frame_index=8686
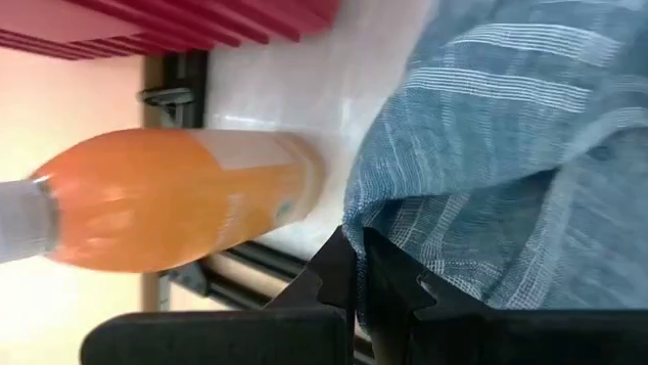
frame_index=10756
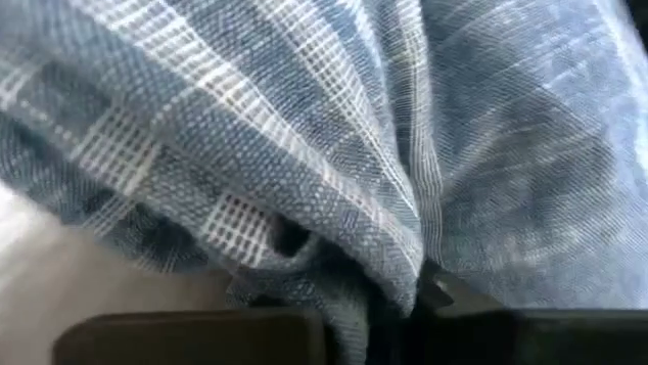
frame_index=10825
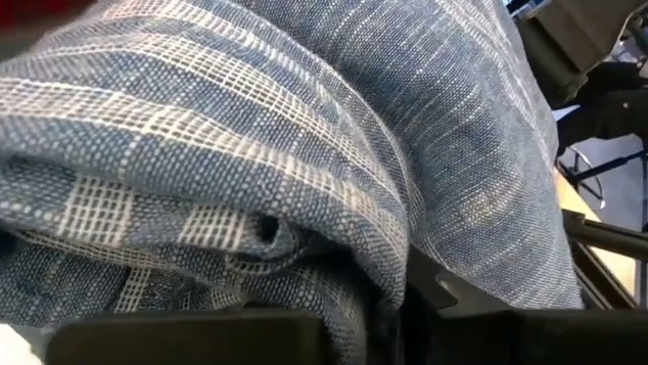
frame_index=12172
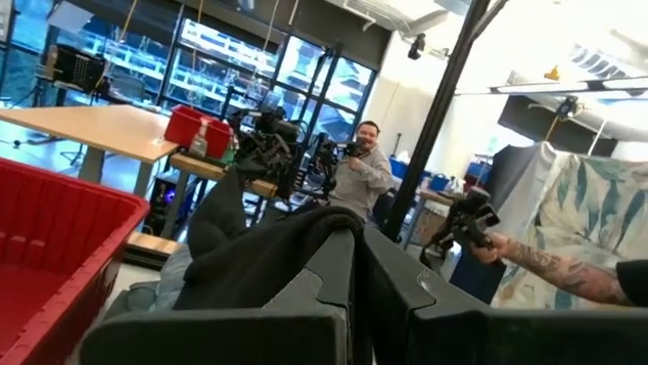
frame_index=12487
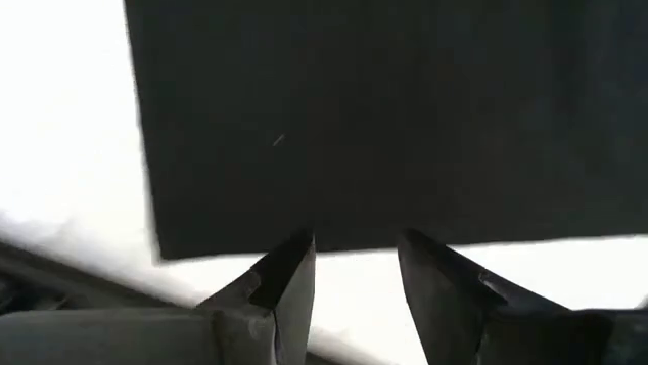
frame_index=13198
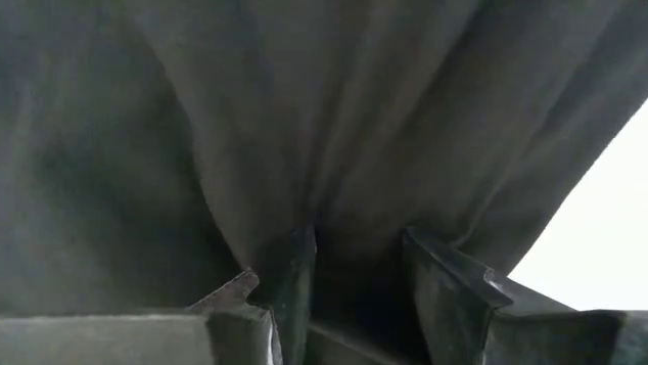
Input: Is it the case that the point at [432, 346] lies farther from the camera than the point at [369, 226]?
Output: no
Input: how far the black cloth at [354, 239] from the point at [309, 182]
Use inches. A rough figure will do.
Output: ~1 in
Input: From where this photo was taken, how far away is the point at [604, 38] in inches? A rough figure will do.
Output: ~3 in
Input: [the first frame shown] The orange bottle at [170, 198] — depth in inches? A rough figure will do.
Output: ~7 in
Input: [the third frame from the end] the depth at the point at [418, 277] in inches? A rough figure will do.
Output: ~3 in
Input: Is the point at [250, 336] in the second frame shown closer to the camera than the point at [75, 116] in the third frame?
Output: yes
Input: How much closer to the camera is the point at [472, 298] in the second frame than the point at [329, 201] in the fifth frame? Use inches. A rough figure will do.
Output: 5 in
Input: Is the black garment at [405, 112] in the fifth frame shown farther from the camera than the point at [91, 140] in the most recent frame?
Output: yes
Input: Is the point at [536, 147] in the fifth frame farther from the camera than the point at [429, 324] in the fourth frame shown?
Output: yes
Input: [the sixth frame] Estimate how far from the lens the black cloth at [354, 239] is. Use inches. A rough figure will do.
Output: ~4 in
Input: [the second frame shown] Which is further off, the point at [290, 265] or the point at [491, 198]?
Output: the point at [491, 198]
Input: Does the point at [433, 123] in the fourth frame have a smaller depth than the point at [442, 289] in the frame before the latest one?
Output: no
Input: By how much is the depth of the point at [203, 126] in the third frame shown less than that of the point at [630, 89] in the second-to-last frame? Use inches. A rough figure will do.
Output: 4 in
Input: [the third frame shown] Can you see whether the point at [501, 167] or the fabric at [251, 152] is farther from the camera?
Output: the point at [501, 167]
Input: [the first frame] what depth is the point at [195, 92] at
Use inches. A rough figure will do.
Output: ~13 in
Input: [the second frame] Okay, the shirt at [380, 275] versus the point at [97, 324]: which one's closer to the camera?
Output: the point at [97, 324]
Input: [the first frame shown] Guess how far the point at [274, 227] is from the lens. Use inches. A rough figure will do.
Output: ~10 in
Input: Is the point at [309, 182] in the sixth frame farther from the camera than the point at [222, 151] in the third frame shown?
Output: yes
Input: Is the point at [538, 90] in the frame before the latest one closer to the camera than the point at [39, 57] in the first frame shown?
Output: yes
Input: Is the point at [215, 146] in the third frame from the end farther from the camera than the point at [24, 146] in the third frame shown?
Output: yes
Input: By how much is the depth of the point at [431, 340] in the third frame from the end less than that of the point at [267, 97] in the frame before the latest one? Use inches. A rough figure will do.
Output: 4 in
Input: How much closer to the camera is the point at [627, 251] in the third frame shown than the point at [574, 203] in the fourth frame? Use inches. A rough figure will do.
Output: 64 in
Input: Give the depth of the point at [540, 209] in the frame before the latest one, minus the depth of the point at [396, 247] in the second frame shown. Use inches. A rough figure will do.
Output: 5 in
